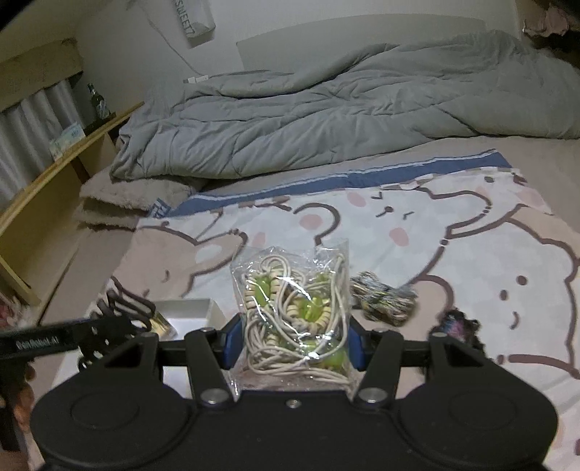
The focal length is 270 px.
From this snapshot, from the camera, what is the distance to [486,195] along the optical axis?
1.384 feet

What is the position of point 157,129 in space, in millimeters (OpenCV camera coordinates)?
(-420, -373, 681)

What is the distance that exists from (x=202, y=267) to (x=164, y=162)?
1.256ft

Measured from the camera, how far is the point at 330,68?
824mm

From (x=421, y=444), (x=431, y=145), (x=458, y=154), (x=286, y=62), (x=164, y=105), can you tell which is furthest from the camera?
(x=286, y=62)

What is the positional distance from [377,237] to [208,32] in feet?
3.782

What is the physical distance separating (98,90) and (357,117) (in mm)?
1366

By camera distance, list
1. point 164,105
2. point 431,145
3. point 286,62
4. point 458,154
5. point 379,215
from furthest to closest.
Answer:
point 286,62 → point 164,105 → point 431,145 → point 458,154 → point 379,215

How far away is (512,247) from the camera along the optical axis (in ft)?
1.081

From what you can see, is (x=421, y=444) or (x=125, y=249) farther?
(x=125, y=249)

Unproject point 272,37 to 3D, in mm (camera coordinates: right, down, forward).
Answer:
(-97, -903, 871)

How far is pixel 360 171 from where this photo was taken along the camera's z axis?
0.610 metres

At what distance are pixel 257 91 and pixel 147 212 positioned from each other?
0.562 meters

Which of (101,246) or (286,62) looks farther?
(286,62)

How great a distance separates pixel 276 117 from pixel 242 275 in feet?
2.345

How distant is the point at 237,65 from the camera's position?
0.970 m

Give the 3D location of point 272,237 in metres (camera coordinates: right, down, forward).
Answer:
(-0.043, -0.028, 0.508)

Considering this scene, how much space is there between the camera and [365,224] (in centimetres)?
46.7

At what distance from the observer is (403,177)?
541 mm

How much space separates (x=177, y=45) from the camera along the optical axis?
34.58 inches

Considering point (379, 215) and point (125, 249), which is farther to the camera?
point (125, 249)

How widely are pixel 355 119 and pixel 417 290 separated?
20.21 inches

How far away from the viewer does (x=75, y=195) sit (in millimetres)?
920
